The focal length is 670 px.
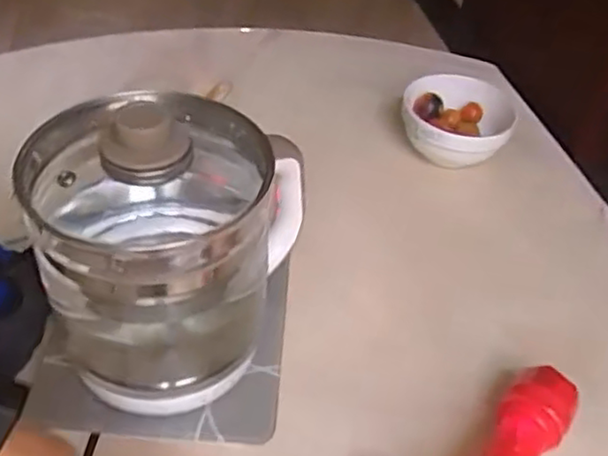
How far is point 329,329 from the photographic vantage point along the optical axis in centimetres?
59.3

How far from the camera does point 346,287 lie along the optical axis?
63.7cm

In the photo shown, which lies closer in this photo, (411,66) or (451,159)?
(451,159)

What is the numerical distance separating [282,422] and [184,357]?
8.9cm

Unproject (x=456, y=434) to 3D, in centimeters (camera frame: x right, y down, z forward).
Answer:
(11.9, 16.1, 51.8)

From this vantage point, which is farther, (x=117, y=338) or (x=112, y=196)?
(x=112, y=196)

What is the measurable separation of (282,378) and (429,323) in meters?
0.16

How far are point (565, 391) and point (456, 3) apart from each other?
8.246ft

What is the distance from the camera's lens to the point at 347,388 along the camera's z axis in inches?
21.24

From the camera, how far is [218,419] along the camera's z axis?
490 millimetres

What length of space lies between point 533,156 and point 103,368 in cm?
57.8

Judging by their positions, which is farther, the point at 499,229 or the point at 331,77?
the point at 331,77

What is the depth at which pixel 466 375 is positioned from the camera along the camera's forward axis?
22.22 inches

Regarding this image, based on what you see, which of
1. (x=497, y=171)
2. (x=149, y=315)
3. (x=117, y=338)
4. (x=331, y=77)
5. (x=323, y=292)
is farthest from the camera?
(x=331, y=77)

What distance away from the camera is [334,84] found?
34.92 inches

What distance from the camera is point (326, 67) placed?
0.92m

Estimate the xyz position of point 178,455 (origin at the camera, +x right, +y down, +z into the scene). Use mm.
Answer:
(-90, 162, 477)

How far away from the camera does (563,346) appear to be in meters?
0.59

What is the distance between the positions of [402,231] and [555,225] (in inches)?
6.50

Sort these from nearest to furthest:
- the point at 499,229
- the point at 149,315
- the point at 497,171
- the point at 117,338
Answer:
the point at 149,315 < the point at 117,338 < the point at 499,229 < the point at 497,171

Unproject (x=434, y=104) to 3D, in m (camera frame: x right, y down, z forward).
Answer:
(0.156, -0.147, 0.792)

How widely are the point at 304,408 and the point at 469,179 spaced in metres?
0.39

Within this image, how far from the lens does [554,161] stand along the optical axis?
2.645ft
